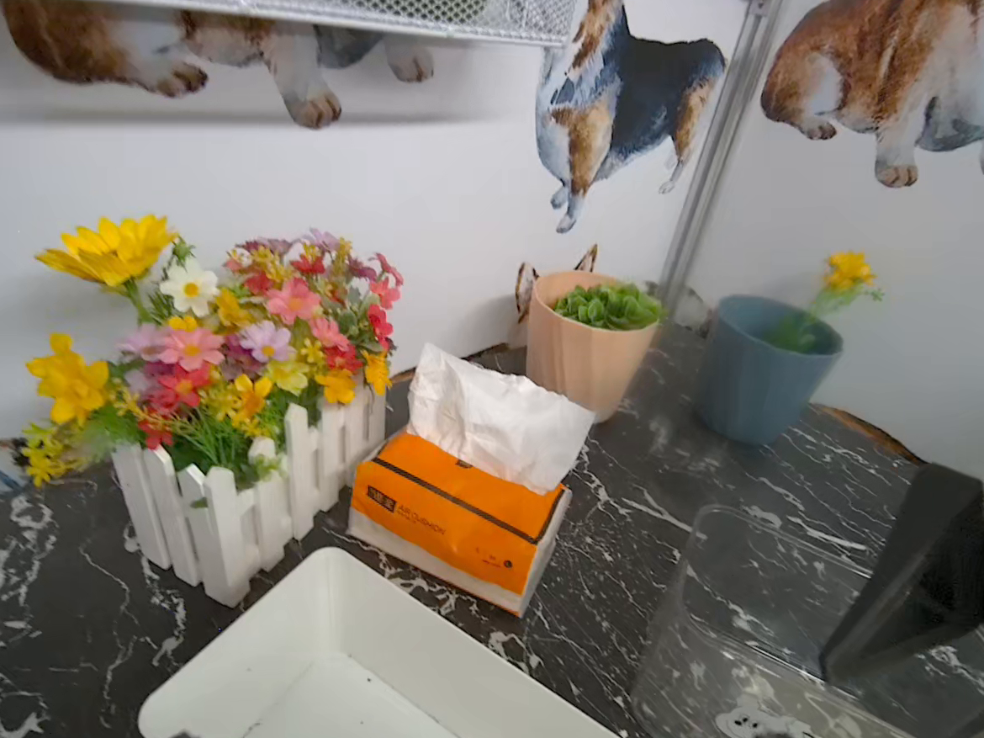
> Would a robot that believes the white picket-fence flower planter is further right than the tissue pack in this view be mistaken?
yes
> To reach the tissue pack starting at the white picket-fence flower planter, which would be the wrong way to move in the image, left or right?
left
